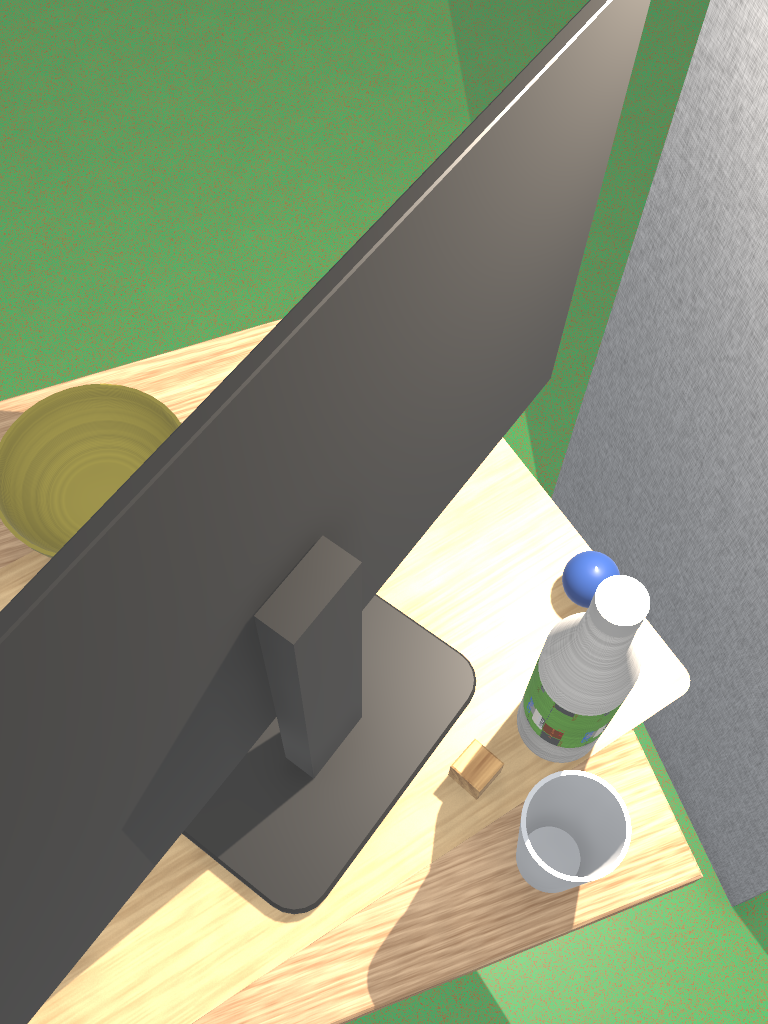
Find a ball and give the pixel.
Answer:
(586, 575)

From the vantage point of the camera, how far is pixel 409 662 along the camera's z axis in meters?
0.85

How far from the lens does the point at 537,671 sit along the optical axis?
74.0 centimetres

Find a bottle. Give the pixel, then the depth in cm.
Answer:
(584, 673), 68.5 cm

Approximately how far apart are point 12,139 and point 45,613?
1761 mm

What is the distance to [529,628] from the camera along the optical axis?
2.856ft

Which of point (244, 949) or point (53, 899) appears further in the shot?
point (244, 949)

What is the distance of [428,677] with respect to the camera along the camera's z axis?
842 mm

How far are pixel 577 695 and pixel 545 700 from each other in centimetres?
4.2

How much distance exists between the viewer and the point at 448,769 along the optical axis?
82.2 centimetres

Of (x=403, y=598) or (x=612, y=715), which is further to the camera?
(x=403, y=598)

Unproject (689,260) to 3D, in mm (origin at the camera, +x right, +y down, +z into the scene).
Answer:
(266, -219, 1015)

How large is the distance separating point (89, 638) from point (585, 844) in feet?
1.52

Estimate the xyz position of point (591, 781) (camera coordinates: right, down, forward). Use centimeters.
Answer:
(12.8, 16.6, 71.5)

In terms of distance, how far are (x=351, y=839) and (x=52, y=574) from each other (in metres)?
0.46

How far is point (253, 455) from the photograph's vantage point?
0.46 metres

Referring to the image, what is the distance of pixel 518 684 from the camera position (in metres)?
0.85

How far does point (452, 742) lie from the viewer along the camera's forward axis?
831mm
